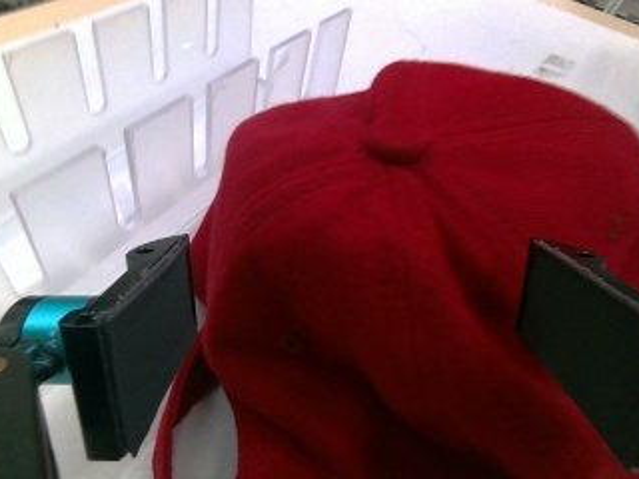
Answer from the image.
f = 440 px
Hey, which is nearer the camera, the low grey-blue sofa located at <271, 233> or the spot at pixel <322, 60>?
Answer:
low grey-blue sofa not visible
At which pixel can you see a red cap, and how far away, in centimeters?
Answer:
<408, 270>, 10.0 cm
